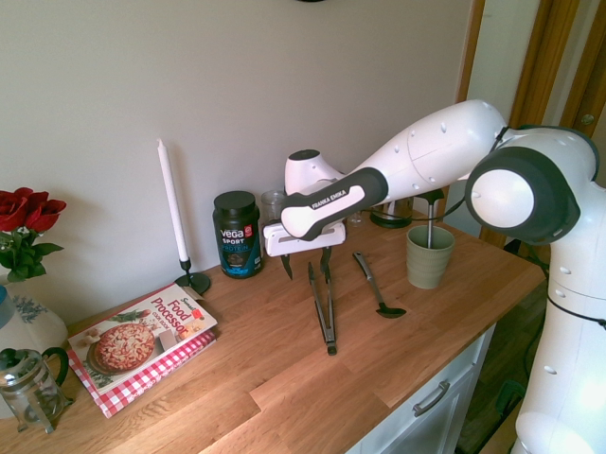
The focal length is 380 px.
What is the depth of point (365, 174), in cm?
59.5
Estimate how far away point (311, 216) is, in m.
0.692
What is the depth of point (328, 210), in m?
0.665
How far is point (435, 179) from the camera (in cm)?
55.1
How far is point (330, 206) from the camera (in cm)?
65.7
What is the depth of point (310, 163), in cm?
78.2
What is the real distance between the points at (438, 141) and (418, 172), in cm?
5.6
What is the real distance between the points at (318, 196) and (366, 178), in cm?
10.6
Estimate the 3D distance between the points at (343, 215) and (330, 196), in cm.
3.9
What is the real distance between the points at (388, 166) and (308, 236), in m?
0.217
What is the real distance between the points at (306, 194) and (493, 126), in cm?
34.5
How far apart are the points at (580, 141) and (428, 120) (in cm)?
18.4
